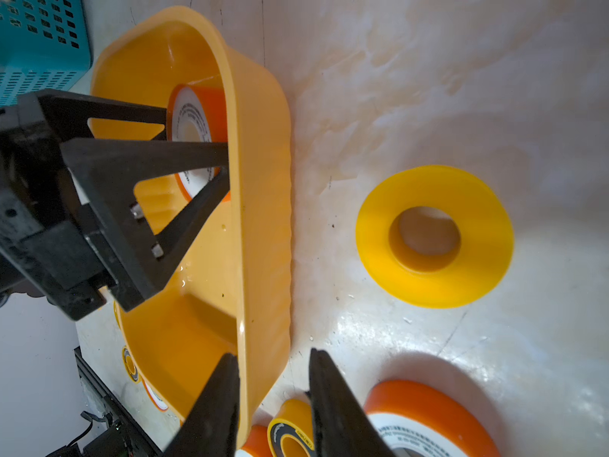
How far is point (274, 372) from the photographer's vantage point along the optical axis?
0.584 feet

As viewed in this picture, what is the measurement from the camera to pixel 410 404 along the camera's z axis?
0.145 metres

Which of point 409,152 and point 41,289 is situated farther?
point 409,152

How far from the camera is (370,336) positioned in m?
0.167

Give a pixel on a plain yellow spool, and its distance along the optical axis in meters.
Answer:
(431, 237), 0.137 meters

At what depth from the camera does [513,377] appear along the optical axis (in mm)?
134

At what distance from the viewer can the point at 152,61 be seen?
0.162m

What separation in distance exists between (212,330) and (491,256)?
0.763 ft

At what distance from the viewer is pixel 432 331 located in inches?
5.85

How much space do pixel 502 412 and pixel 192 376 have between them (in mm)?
210

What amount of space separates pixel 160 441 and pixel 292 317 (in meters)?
0.392

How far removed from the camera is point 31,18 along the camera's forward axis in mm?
230

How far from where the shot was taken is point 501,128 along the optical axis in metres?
0.118

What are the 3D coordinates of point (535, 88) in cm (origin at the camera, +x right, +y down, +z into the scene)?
(9.0, -5.1, 11.1)

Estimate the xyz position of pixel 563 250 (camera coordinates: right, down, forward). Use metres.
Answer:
(0.103, 0.008, 0.116)

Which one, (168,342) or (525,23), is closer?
(525,23)

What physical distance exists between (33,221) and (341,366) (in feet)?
0.601
